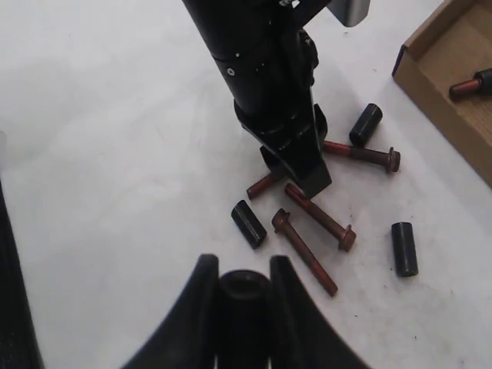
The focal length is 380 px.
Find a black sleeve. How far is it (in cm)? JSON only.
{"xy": [242, 308], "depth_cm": 9.7}
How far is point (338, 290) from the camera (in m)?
0.29
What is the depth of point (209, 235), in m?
0.32
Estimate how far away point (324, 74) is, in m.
0.36
